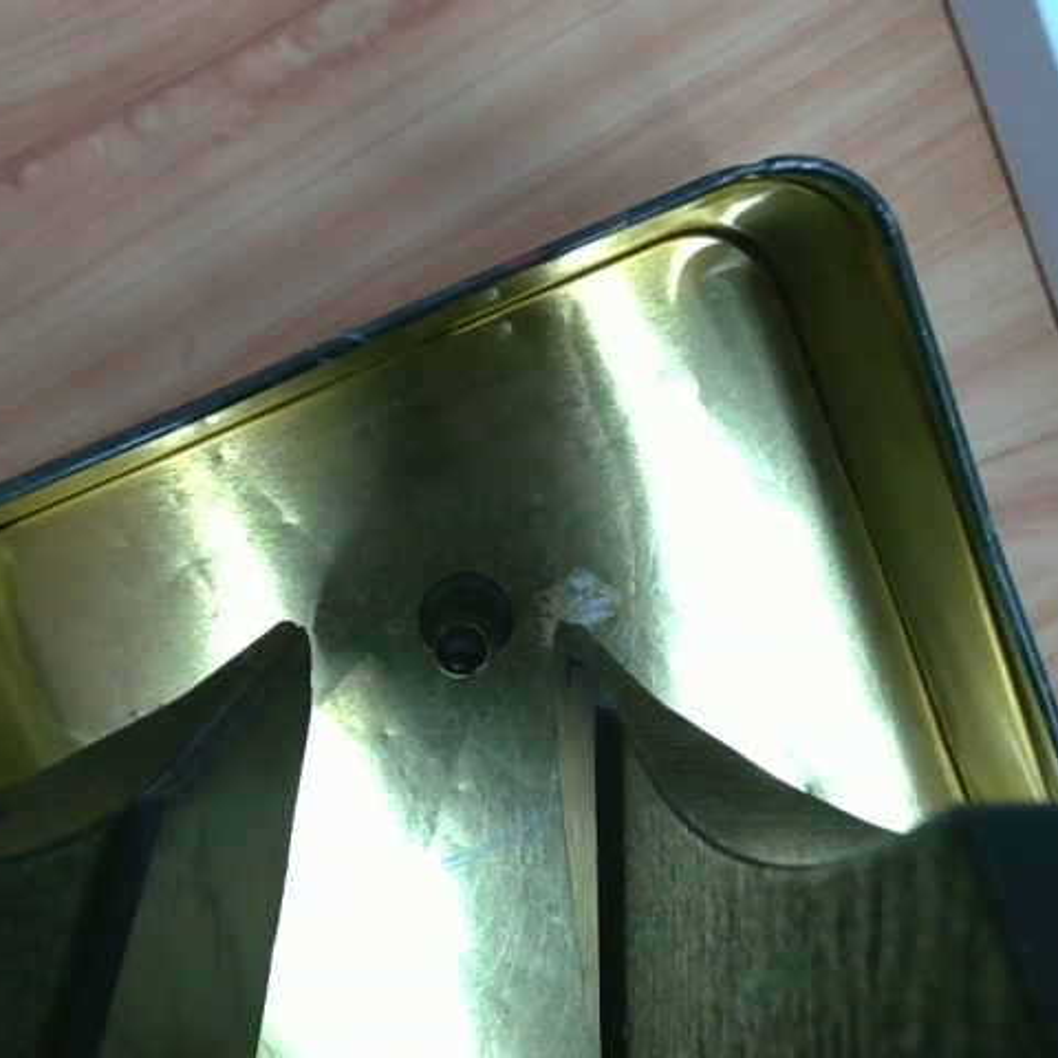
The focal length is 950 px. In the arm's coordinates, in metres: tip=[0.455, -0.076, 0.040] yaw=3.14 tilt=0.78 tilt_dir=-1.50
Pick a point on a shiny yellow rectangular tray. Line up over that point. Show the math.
Shiny yellow rectangular tray: pixel (642, 435)
Where the gripper would land: (430, 648)
Offset right in the picture ≈ 0.033 m
Offset up in the picture ≈ 0.033 m
Picture right, in the arm's axes = (cos(yaw), sin(yaw)) = (cos(3.14), sin(3.14)) = (-1.000, 0.002)
Picture up, in the arm's axes = (-sin(yaw), cos(yaw)) = (-0.002, -1.000)
Move = offset right × picture right + offset up × picture up = 0.033 × (-1.000, 0.002) + 0.033 × (-0.002, -1.000) = (-0.033, -0.033) m
New position = tip + move = (0.455, -0.076) + (-0.033, -0.033) = (0.422, -0.109) m
Distance to move = √((-0.033)² + (-0.033)²) = 0.047 m
Already lined up (within 0.02 m)? 0.047 ≥ 0.02, so no
